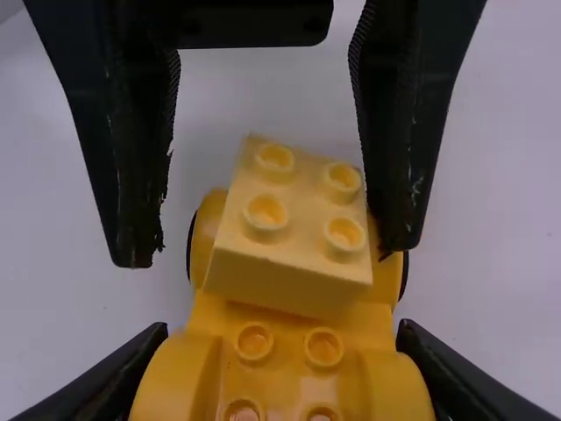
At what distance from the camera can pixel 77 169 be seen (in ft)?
0.517

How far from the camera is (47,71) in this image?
225 mm

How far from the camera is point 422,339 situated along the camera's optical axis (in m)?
0.078

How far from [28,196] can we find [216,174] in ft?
0.266

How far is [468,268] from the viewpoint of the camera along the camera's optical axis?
117 mm

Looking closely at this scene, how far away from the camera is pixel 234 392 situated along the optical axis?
0.239 feet

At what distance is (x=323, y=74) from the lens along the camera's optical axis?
0.210 meters

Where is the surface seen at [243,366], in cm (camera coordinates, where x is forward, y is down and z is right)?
(7.7, 3.4, -0.9)

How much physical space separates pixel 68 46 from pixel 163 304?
0.078 metres

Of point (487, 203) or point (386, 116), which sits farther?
point (487, 203)

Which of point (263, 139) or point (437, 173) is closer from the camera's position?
point (263, 139)

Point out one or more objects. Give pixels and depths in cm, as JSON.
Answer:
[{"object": "car", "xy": [289, 369], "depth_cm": 7.6}]

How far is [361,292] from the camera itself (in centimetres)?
7.3

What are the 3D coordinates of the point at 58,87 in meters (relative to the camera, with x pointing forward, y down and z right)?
(0.210, -0.079, -0.138)

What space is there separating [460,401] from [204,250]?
0.214ft

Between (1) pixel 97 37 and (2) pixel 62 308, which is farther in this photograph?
(2) pixel 62 308

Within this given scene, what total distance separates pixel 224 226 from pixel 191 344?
2.6cm

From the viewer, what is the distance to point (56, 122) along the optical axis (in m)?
0.184
